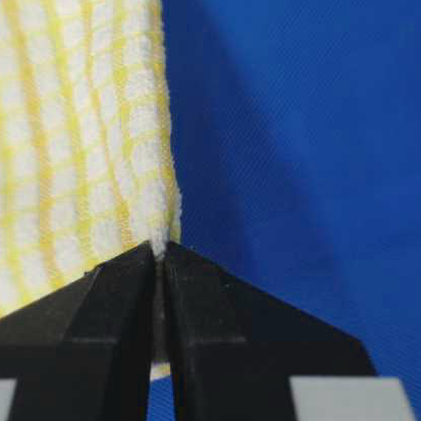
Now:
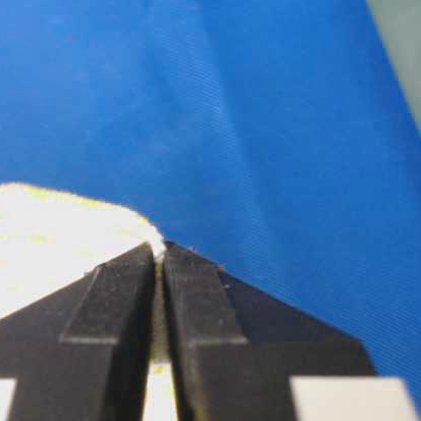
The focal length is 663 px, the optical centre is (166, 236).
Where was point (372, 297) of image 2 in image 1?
out of view
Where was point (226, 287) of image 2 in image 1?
on the gripper
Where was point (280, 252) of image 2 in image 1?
out of view
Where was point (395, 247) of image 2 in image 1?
out of view
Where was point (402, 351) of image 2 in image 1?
out of view
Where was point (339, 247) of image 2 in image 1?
out of view
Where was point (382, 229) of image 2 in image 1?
out of view
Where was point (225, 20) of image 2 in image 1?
out of view
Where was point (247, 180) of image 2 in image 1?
out of view
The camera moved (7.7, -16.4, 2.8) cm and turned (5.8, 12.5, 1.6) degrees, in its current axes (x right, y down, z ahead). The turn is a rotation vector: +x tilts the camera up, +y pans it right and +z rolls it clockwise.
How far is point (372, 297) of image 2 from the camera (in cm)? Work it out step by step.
Same point in image 1: out of view, so can't triangulate
Estimated depth ≈ 26.6 cm
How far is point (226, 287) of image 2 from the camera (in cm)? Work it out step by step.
Same point in image 1: it moves with the camera, so can't triangulate
Estimated depth ≈ 10.9 cm
